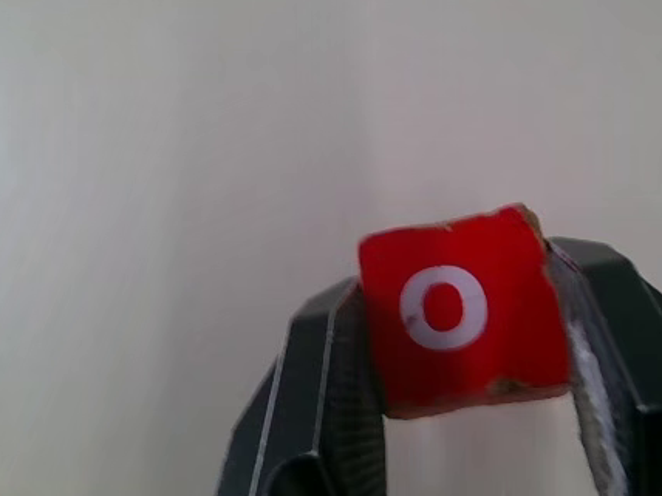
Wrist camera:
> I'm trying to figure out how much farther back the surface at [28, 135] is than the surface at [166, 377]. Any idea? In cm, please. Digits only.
2.8
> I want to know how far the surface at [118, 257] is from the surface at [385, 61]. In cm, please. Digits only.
8.5
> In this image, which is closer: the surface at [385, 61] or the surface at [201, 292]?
surface at [201, 292]
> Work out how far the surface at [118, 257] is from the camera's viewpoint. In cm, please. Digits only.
14.4
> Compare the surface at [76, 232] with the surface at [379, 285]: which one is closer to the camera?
surface at [379, 285]
